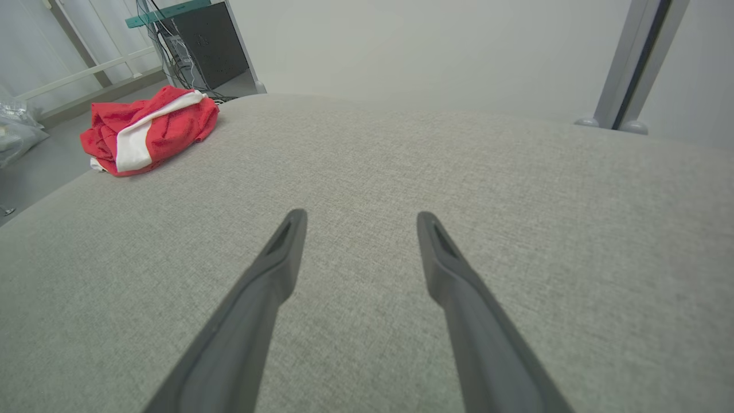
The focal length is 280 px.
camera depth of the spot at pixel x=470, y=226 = 172 millimetres
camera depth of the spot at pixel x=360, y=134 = 300 millimetres
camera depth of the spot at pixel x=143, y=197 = 266 millimetres
